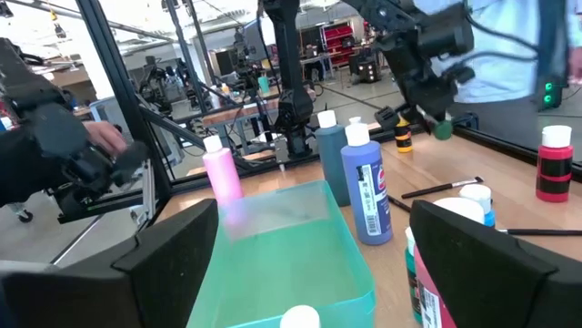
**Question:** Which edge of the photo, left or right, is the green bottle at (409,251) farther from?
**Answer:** Left

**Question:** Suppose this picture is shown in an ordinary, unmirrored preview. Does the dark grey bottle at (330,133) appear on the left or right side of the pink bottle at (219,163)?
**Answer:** Right

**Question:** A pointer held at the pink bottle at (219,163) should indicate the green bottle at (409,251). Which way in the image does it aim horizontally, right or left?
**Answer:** Right

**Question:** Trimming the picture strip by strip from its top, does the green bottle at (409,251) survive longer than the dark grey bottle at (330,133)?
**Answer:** Yes

